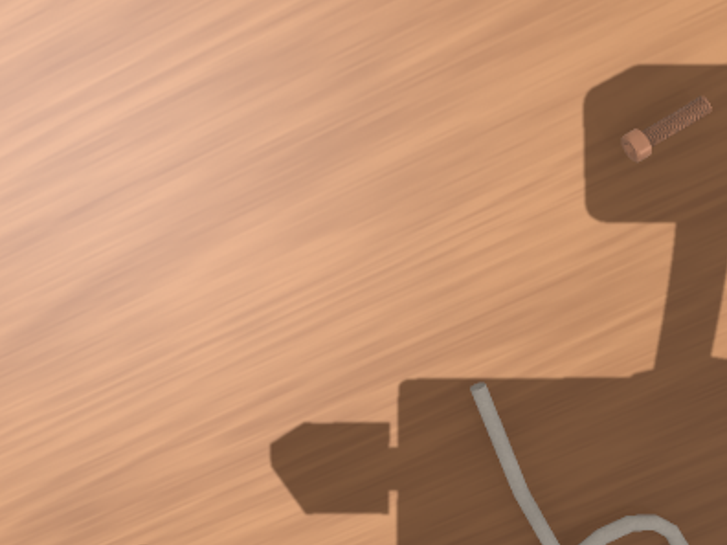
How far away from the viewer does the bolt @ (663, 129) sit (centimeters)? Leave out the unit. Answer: 22.0
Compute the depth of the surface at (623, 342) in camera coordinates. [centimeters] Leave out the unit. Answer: 23.8
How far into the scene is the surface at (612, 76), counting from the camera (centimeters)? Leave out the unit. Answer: 22.3
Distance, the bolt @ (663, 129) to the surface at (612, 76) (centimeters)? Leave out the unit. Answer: 2.2
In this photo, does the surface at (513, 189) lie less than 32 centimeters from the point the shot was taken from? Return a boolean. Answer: True
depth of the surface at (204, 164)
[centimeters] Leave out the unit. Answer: 21.9
